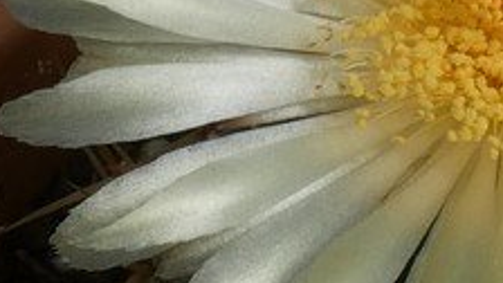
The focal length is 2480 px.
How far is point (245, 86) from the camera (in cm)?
16.4
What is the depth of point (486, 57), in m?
0.17
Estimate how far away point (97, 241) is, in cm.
15.0
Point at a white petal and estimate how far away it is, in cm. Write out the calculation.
Pixel: (221, 183)
Opposite edges: (59, 245), (405, 115)
Apparent size = √((405 − 59)² + (245 − 115)²) = 370 px
Actual size ≈ 2.3 cm
Depth = focal length × actual size / apparent size = 2480 × 2.3 / 370 = 15.4 cm
